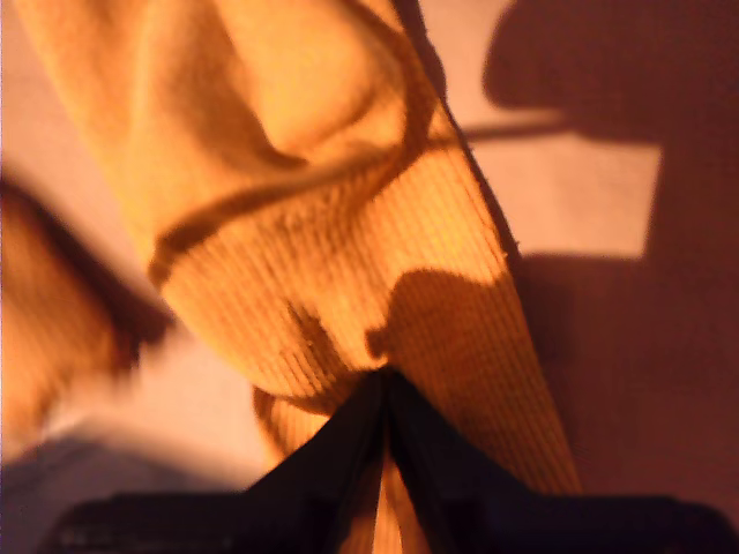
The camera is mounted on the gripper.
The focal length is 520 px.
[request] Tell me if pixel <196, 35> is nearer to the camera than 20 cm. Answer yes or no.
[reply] Yes
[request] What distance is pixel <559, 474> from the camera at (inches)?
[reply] 4.8 in or so.
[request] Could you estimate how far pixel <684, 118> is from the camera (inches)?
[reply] I'd say 4.3 in.
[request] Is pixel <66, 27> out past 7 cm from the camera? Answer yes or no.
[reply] Yes
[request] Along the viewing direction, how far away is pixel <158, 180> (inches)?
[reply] The depth is 4.8 in.
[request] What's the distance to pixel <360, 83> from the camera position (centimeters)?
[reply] Depth: 11.0 cm.
